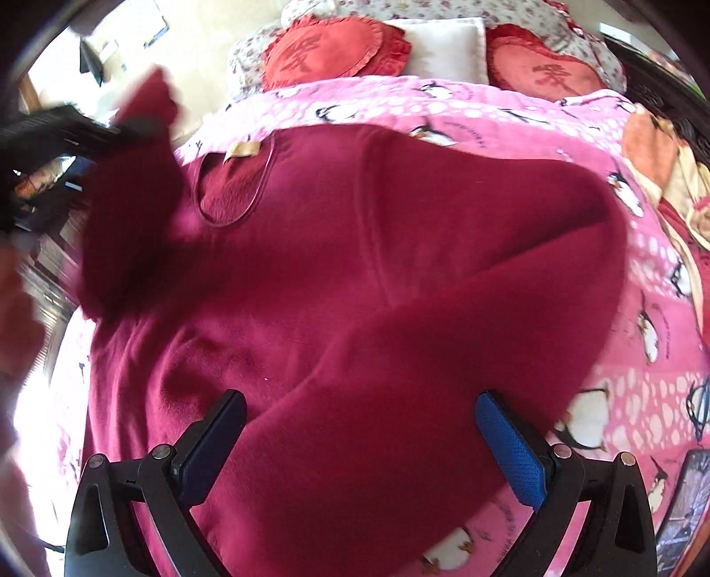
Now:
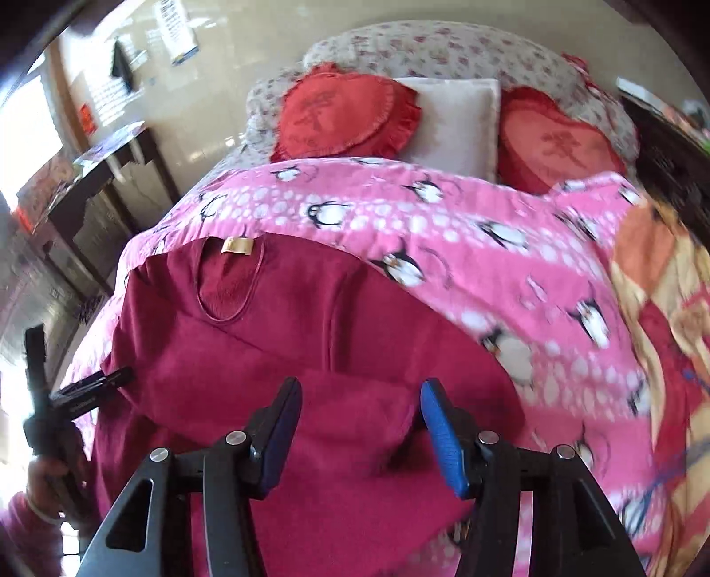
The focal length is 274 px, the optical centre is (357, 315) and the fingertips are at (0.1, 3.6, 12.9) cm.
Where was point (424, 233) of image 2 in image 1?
[446, 113]
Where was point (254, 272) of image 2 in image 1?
[264, 167]
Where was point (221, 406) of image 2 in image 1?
[234, 312]
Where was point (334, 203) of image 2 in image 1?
[343, 104]
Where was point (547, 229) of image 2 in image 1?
[561, 119]
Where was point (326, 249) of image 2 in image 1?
[347, 126]
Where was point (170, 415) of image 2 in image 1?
[171, 338]
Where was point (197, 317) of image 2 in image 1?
[198, 230]
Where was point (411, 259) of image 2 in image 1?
[438, 131]
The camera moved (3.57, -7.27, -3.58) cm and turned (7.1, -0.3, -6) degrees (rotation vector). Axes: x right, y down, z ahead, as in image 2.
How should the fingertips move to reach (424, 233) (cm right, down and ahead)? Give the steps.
Match in image 1: (446, 113)
Lens distortion: too large to triangulate
Depth by eye ≈ 24.7 cm
Right of the camera ≈ 6.4 cm
Down from the camera ≈ -7.7 cm
From the fingertips = (right, down, depth) - fingertips = (6.4, -7.7, 24.7) - (0.1, 3.6, 12.9) = (6.3, -11.3, 11.8) cm
Between the fingers? no
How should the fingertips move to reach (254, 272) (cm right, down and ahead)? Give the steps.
Match in image 1: (264, 167)
Lens distortion: too large to triangulate
Depth by eye ≈ 26.1 cm
Right of the camera ≈ -10.4 cm
Down from the camera ≈ -4.3 cm
From the fingertips = (right, down, depth) - fingertips = (-10.4, -4.3, 26.1) - (0.1, 3.6, 12.9) = (-10.5, -7.9, 13.2) cm
Between the fingers? no
